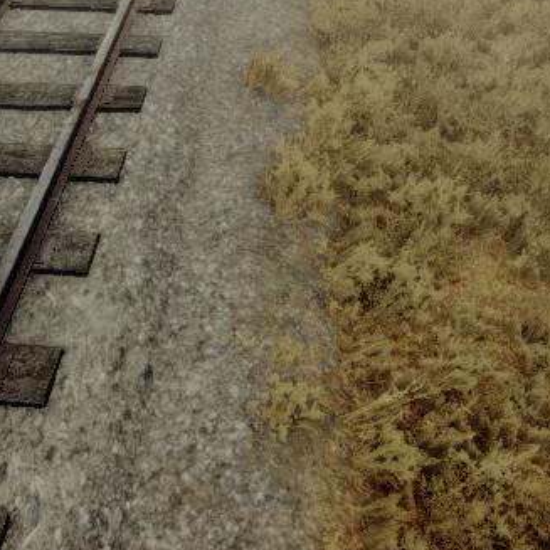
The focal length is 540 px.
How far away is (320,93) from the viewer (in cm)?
569

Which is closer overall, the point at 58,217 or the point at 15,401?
the point at 15,401

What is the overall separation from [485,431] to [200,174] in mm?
3014

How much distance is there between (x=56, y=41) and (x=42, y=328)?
3.74 m

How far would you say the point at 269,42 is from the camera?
621 centimetres

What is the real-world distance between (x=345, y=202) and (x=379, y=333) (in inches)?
56.3

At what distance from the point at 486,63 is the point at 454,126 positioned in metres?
1.13

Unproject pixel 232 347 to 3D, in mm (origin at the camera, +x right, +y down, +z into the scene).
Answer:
(-297, 484, 3657)

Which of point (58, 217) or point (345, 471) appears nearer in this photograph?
point (345, 471)

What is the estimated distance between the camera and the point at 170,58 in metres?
5.62

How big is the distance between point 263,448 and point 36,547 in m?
1.31

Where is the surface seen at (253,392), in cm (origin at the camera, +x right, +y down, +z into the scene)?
(-15, 75, 347)

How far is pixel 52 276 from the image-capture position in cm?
374

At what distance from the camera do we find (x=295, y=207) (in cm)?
427

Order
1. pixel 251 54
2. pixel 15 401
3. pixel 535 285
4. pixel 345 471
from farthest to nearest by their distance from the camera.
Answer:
pixel 251 54, pixel 535 285, pixel 345 471, pixel 15 401

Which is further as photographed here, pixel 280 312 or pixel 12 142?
pixel 12 142

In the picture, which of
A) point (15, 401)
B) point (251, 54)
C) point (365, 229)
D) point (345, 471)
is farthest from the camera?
point (251, 54)

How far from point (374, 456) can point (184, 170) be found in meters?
2.77

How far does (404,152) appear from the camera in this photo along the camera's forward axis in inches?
214

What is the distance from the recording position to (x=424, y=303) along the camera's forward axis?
402 cm

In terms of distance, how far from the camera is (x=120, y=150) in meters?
4.55

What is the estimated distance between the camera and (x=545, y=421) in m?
4.08

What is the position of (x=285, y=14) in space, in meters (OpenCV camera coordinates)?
(0.11, -3.33, 6.74)
